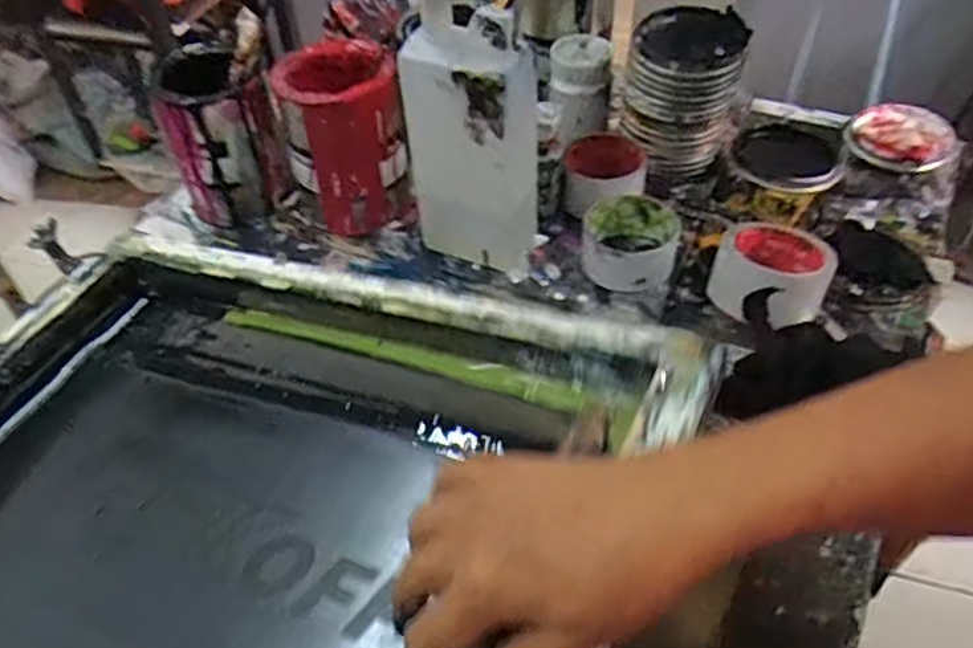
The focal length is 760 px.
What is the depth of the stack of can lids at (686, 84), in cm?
73.0
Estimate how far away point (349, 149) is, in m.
0.662
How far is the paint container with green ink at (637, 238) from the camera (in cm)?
68.7
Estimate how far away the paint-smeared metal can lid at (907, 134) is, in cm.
79.3
